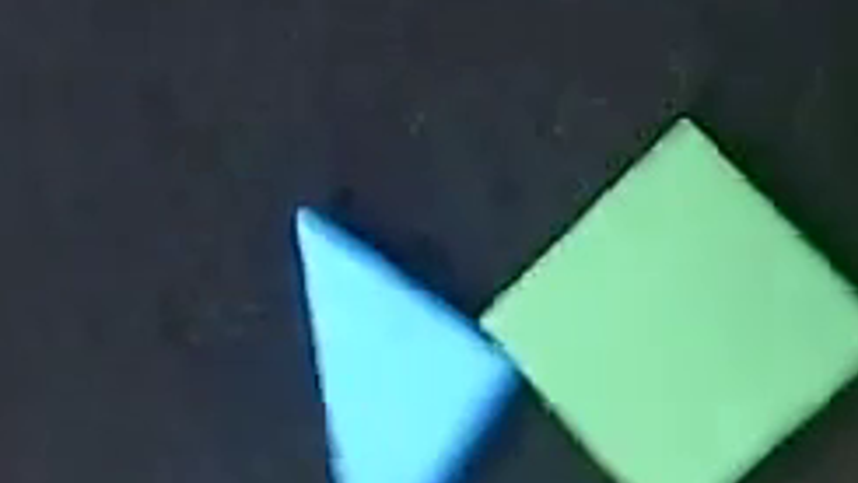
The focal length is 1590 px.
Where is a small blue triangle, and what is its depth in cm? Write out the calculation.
Location: (390, 386)
Endpoints: (321, 390), (508, 361)
Span in the image = sqrt((508 - 321)^2 + (390 - 361)^2) = 189 px
Actual span ≈ 2.4 cm
Distance = focal length * actual span / span in the image = 1590 * 2.4 / 189 = 20.2 cm
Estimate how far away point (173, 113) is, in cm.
21.2
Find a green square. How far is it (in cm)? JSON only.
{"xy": [684, 323], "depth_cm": 18.7}
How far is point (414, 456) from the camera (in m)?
0.194
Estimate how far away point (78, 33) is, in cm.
21.5
